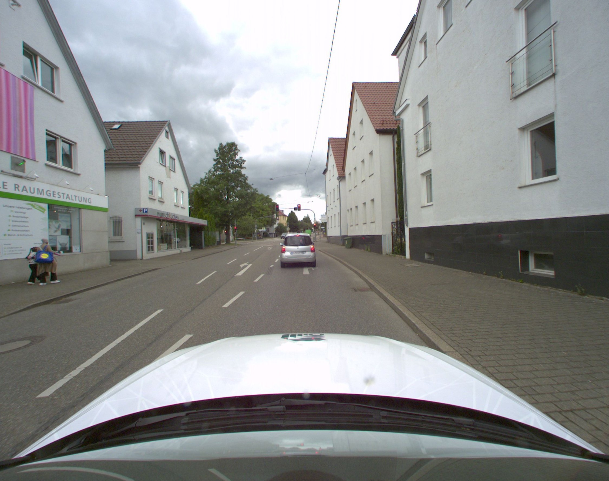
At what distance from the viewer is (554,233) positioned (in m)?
5.74

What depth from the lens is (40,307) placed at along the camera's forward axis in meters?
6.46

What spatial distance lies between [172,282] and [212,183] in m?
36.7

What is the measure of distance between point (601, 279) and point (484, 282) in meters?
2.08

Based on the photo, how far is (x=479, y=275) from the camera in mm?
7768

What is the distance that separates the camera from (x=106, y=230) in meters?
14.3

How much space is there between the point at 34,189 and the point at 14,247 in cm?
240

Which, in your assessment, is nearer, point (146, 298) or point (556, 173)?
point (556, 173)

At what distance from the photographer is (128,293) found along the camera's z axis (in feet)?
25.1

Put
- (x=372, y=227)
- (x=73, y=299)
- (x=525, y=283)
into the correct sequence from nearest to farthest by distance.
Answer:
(x=525, y=283) < (x=73, y=299) < (x=372, y=227)

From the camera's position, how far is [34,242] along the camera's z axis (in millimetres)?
10137

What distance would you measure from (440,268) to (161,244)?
23.3 meters

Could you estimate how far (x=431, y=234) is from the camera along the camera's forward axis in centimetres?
1042

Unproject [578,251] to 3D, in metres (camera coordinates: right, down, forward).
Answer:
(5.41, 0.20, 5.30)

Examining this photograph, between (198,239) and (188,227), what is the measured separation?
193 inches

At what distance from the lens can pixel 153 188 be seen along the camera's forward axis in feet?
65.2

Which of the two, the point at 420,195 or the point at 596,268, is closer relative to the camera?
the point at 596,268

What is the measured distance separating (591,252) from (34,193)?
17.0 meters

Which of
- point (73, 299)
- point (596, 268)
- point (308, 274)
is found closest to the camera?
point (596, 268)

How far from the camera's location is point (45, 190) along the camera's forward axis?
10.6 m

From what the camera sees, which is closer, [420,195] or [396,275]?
[396,275]

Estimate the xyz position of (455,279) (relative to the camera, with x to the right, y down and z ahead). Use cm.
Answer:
(420, 106, 741)

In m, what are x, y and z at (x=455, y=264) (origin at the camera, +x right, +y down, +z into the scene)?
(5.17, 0.80, 9.14)
